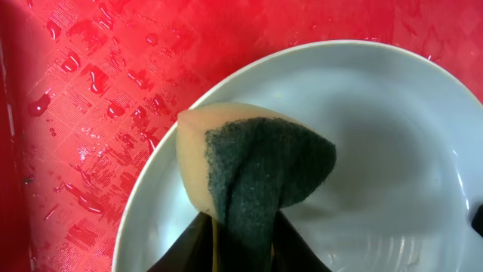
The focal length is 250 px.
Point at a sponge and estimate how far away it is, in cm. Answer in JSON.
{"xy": [255, 161], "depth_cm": 7.5}
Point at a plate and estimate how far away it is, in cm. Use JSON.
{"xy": [383, 220], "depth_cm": 12.8}
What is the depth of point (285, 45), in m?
0.112
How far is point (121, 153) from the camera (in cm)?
10.2
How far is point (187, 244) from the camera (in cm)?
6.7
